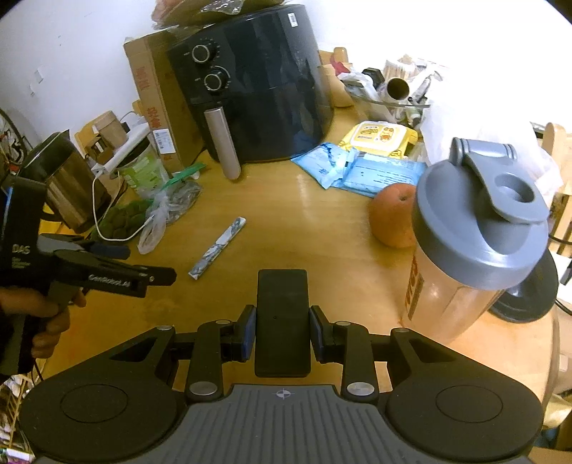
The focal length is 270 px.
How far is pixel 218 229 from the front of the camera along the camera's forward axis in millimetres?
420

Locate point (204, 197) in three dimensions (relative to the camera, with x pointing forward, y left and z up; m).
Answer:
(0.485, 0.148, 0.094)

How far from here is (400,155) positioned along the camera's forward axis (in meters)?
0.367

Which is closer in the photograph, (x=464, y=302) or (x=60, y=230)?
(x=464, y=302)

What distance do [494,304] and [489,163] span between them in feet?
0.665

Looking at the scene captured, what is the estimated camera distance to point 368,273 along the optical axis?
30.6cm

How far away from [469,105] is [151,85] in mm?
518

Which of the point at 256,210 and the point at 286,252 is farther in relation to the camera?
the point at 256,210

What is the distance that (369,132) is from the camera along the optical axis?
414mm

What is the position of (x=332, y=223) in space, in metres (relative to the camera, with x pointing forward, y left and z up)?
(0.367, -0.068, 0.033)

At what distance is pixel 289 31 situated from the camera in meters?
0.317

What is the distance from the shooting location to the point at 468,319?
0.165 meters

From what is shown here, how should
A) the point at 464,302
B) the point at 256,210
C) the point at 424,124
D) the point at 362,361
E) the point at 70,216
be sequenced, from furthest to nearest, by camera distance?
1. the point at 70,216
2. the point at 256,210
3. the point at 424,124
4. the point at 464,302
5. the point at 362,361

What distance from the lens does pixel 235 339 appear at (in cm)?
9.7

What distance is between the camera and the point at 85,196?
54.6 cm

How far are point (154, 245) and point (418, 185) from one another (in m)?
0.426

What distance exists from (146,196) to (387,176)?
0.461 meters

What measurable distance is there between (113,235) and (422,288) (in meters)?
0.515

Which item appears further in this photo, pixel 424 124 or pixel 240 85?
pixel 240 85

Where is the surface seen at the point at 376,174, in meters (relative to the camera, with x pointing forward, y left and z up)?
(0.352, -0.131, 0.103)

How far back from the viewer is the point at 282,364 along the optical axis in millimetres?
125

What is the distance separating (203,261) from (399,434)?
35.9cm

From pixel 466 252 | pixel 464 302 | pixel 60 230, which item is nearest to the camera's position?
pixel 466 252
